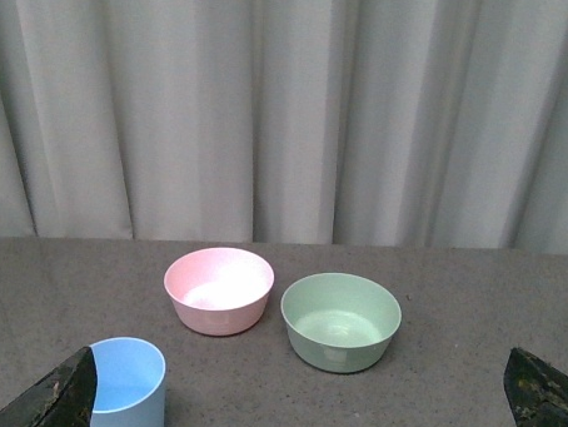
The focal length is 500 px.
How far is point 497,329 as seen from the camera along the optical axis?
550 mm

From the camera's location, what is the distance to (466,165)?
702 millimetres

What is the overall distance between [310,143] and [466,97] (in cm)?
21.1

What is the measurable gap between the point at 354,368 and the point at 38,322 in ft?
1.133

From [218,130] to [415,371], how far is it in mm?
356

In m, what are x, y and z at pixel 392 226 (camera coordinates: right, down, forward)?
(0.150, 0.018, 0.710)

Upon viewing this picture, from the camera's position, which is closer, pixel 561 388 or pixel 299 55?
pixel 561 388

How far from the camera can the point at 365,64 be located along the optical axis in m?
0.637

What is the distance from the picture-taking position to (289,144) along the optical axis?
2.115 ft

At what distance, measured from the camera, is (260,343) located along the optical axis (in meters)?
0.512

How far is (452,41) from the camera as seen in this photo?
24.39 inches

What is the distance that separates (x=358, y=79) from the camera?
64.6 cm

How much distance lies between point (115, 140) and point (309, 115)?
248 millimetres

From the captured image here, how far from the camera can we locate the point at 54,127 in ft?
1.970

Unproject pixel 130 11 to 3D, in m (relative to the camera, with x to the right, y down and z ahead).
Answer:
(-0.174, -0.228, 0.569)

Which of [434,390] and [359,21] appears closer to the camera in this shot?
[434,390]

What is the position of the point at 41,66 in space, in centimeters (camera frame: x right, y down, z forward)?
(-27.7, -16.8, 56.2)

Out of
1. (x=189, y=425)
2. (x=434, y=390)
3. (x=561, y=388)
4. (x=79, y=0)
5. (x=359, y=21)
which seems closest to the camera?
(x=561, y=388)

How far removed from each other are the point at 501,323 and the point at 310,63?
0.364 metres

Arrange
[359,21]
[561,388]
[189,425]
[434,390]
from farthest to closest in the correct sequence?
[359,21] → [434,390] → [189,425] → [561,388]

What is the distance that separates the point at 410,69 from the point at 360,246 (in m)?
0.238

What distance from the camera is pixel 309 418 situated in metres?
0.428

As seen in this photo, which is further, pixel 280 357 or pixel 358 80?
pixel 358 80
